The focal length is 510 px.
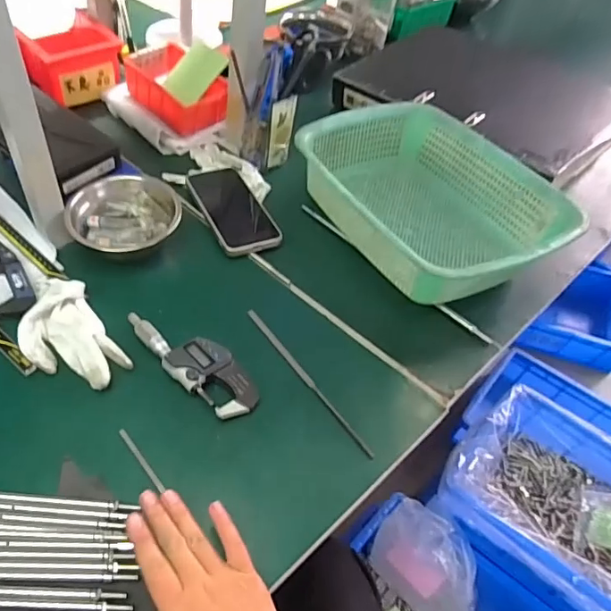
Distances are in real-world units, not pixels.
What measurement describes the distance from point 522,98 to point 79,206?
1938 millimetres

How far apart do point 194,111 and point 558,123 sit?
5.460ft

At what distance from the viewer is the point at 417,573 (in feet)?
2.926

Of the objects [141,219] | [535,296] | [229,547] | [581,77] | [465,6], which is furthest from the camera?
[581,77]

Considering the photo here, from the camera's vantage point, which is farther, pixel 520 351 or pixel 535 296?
pixel 520 351

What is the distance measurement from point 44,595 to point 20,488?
97 millimetres

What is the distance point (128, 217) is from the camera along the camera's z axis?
0.570m

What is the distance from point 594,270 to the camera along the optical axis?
1.689 meters

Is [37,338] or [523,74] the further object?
[523,74]

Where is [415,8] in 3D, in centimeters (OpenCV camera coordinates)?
(17.5, -51.2, 100.0)

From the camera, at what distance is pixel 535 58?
6.643ft

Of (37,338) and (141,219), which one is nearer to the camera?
(37,338)

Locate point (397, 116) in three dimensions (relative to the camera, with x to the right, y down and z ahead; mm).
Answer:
(106, -235, 708)

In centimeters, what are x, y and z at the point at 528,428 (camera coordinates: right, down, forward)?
(41.8, 24.6, 106.5)

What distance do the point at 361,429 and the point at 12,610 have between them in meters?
0.335

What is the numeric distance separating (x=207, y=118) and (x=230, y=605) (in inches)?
24.99

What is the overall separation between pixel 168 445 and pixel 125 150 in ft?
1.520

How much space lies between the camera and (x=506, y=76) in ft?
6.965

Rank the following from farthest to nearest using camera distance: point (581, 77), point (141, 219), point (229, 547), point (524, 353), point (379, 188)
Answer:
1. point (581, 77)
2. point (524, 353)
3. point (379, 188)
4. point (141, 219)
5. point (229, 547)

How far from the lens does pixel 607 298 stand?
1558 millimetres

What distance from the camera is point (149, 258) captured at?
59.5 centimetres

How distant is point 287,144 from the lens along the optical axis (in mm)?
701

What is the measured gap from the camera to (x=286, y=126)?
68.1 cm
